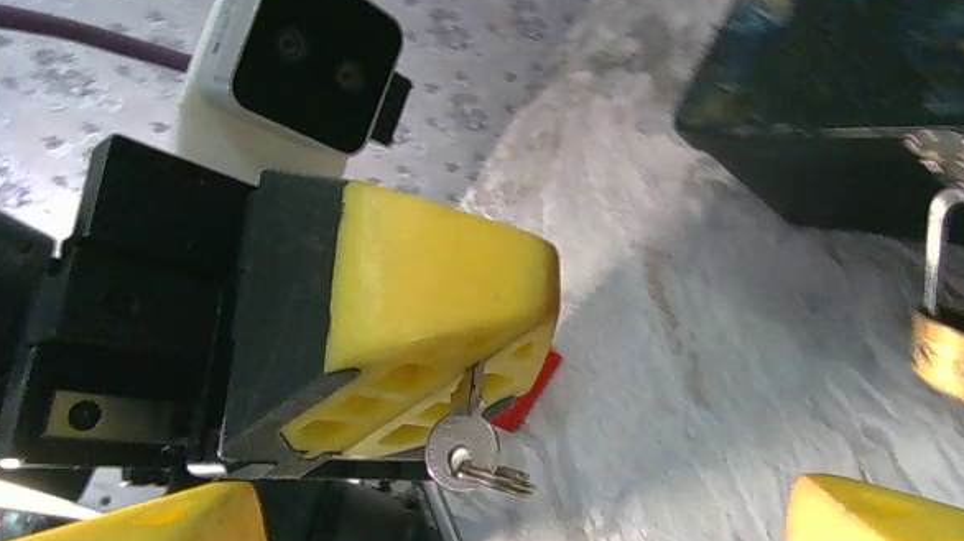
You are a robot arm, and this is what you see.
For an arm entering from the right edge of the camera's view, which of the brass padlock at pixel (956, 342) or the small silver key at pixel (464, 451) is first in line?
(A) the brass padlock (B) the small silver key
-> (A) the brass padlock
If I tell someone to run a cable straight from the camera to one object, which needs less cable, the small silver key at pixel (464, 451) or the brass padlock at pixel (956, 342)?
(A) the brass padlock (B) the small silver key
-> (B) the small silver key
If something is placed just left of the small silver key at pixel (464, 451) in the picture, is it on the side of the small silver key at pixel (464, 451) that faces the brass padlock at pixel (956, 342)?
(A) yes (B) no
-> (B) no
